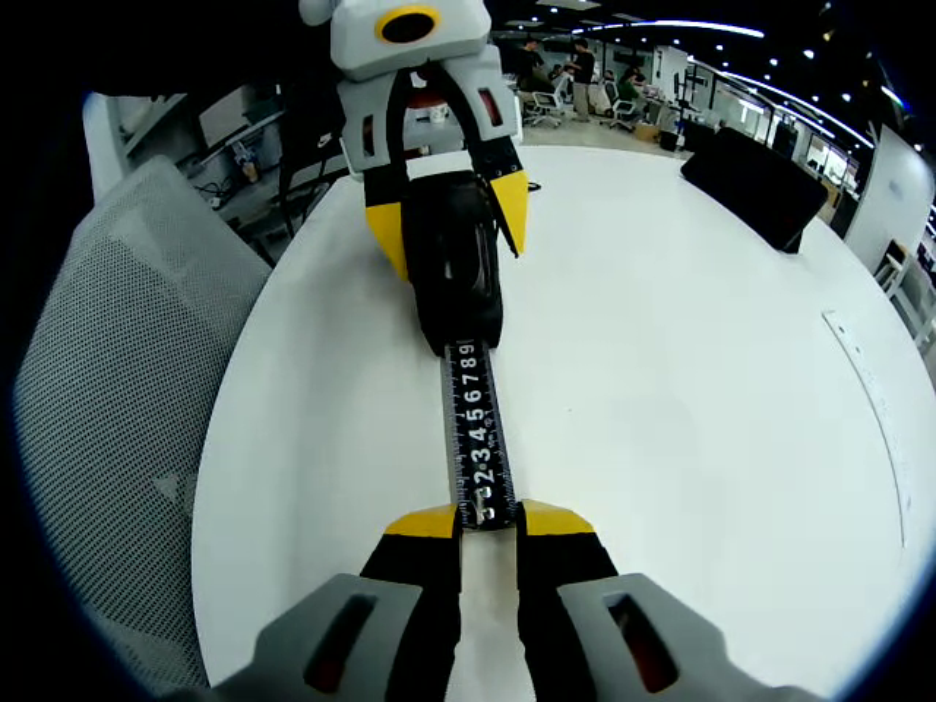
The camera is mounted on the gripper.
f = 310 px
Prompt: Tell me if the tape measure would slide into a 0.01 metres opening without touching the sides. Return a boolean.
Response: False

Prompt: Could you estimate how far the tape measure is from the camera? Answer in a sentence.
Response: The estimated depth of the tape measure from the camera is 0.121 metres.

